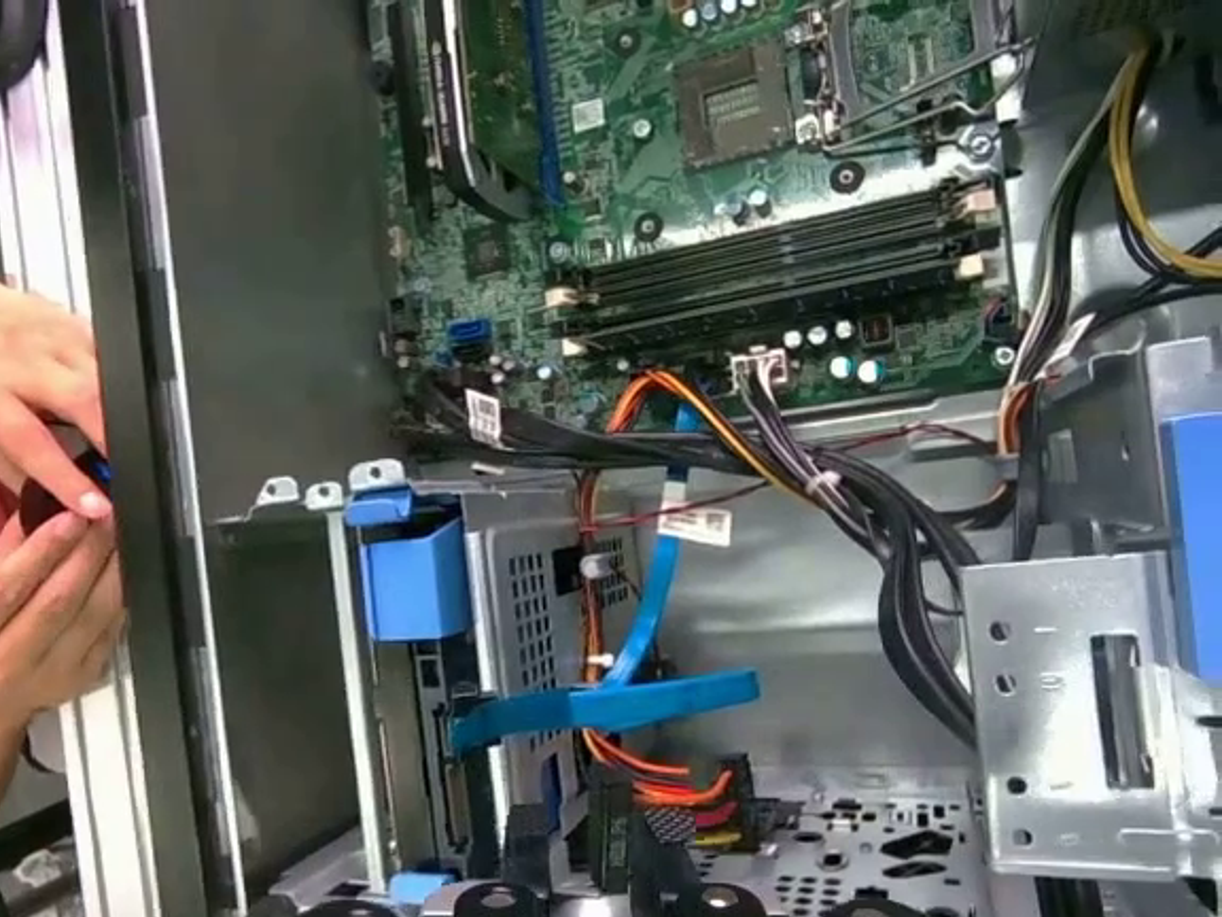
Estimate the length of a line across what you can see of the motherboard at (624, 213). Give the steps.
True size ≈ 24.9 cm
Edge pixels: (389, 213), (1002, 213)
Apparent size = 1002 - 389 = 613 px
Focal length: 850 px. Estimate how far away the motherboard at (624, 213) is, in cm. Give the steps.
Distance from the camera = focal length × true size / apparent size = 850 × 24.9 / 613 = 34.5 cm
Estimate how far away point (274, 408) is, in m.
0.29
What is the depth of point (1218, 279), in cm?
23.2
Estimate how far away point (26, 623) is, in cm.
42.6
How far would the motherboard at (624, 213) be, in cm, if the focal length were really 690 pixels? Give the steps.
Distance from the camera = focal length × true size / apparent size = 690 × 24.9 / 613 = 28.0 cm
